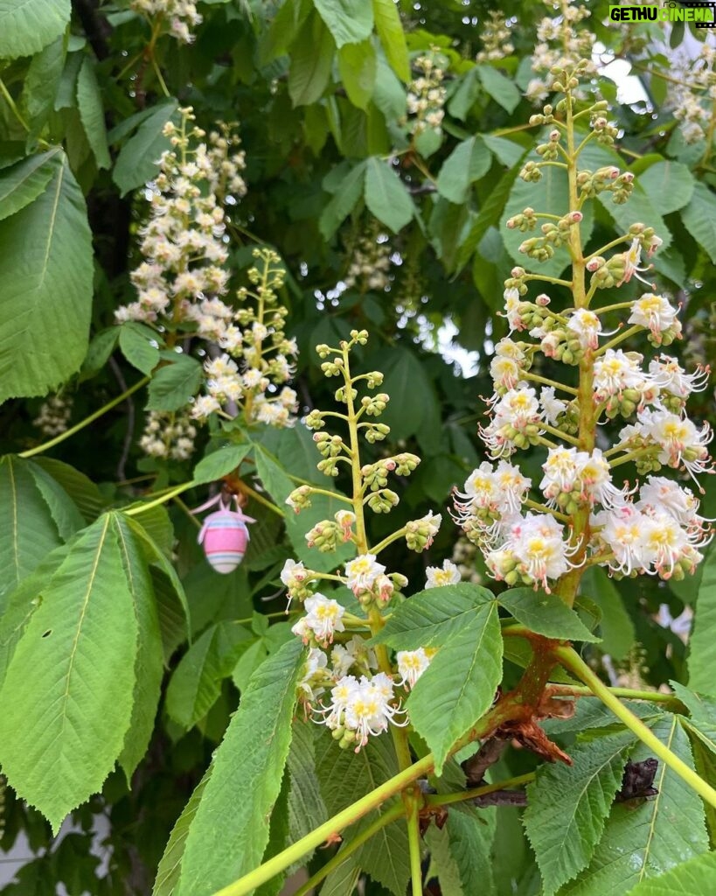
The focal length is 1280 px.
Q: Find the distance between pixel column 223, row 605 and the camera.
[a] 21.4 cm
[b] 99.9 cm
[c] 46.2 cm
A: b
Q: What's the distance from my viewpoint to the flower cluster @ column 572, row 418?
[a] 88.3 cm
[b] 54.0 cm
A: b
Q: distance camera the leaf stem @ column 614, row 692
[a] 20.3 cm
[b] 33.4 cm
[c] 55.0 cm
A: c
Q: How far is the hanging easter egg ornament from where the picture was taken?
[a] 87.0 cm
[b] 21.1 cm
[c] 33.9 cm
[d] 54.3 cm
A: a
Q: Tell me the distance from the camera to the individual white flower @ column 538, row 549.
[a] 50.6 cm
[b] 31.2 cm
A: a
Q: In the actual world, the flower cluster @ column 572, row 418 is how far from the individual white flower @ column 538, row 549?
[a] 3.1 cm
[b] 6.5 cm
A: b
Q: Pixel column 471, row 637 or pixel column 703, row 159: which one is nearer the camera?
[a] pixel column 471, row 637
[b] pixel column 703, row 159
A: a
